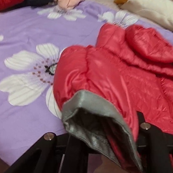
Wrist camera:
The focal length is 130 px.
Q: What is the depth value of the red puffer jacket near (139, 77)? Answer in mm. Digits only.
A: 256
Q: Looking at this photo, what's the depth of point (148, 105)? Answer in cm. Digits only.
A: 19.8
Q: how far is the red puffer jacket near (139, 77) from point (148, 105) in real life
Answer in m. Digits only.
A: 0.078
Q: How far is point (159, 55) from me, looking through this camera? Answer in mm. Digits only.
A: 257
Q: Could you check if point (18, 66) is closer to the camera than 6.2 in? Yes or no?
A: No.
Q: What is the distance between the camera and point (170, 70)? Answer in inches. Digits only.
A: 10.4
